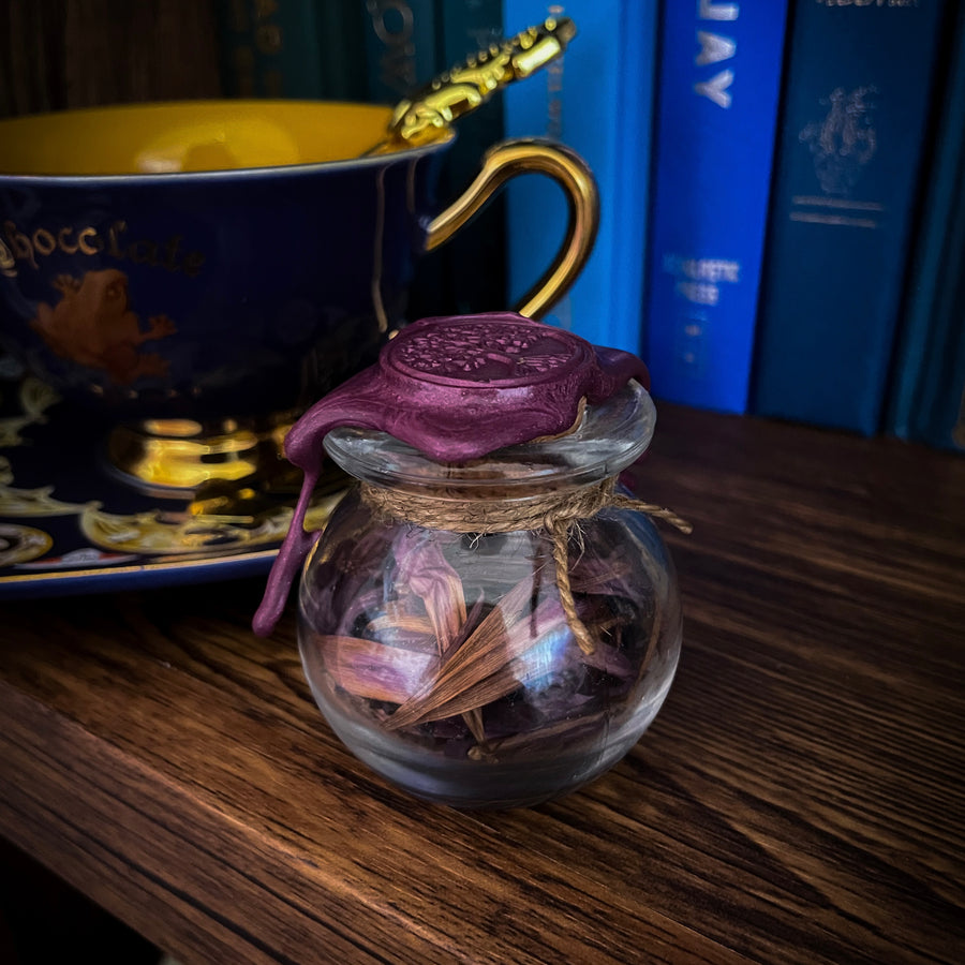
A grasp on the round glass jar located at 491,612 requires a jaw opening of about 59 mm.
Between the round glass jar located at 491,612 and the gold spoon, the one closer to the camera is the round glass jar.
The vector from the gold teacup handle located at 576,198 to the knotted twine located at 521,516 has a length of 93 mm.
A grasp on the gold teacup handle requires a jaw opening of about 34 mm.
Depth-wise, of the knotted twine and the gold teacup handle, the nearer is the knotted twine.
